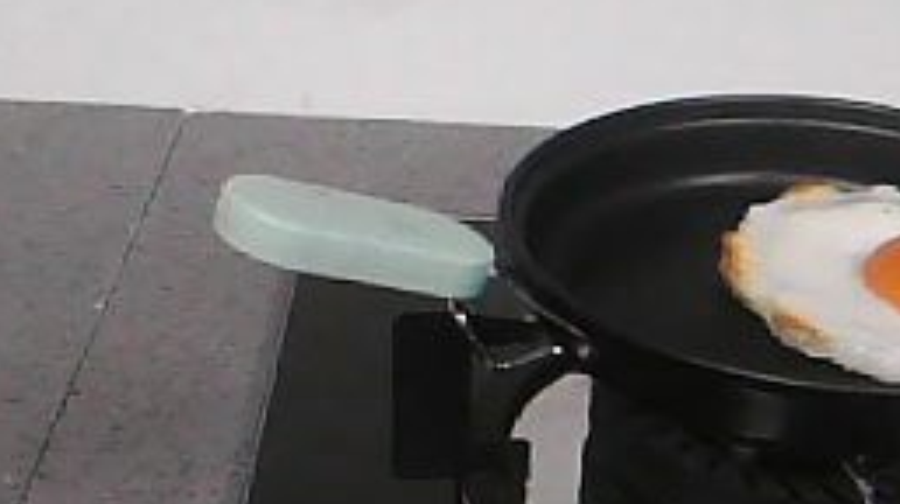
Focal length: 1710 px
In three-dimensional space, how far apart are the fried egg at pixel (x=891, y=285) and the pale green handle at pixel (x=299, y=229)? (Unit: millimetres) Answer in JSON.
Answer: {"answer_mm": 158}
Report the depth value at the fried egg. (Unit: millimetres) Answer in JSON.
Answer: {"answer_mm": 433}
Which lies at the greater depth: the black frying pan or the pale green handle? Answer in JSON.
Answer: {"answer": "black frying pan"}
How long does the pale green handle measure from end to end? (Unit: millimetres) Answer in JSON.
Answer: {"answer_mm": 63}
